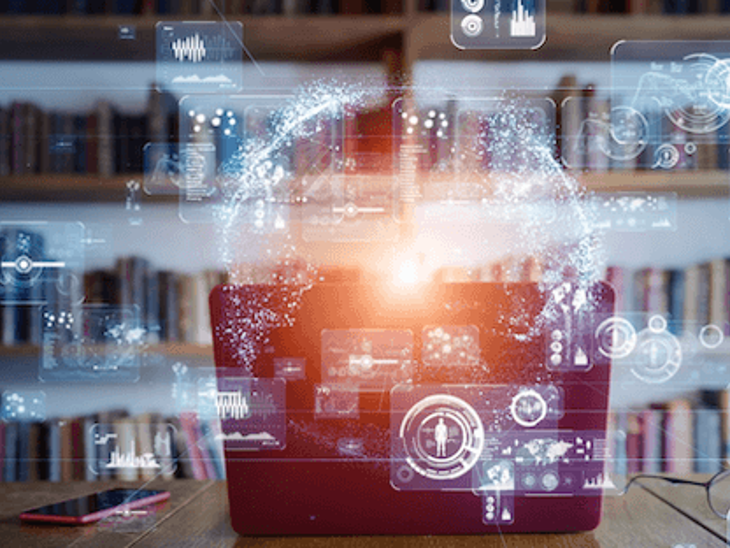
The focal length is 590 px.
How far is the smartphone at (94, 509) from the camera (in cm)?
67.5
